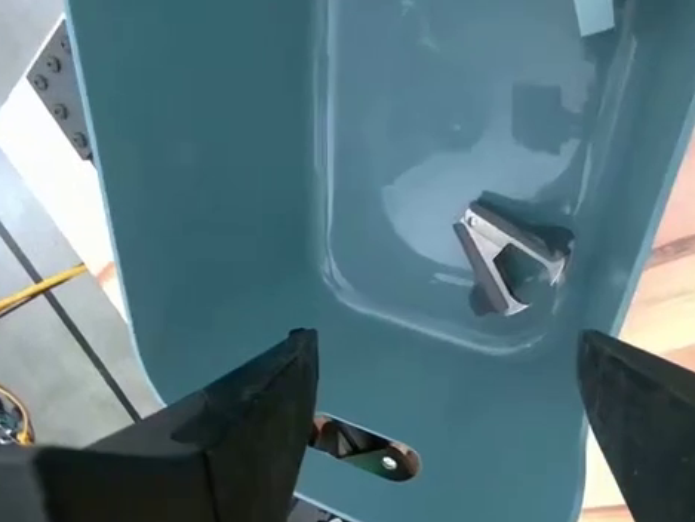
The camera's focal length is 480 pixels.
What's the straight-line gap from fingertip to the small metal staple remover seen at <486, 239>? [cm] Something like 13.6 cm.
